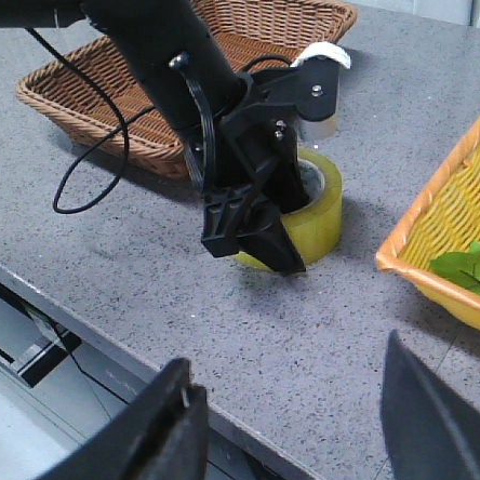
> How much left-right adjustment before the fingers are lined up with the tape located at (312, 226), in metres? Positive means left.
-0.021
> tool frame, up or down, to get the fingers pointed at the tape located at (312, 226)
down
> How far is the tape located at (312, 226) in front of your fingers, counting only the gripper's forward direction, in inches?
11.9
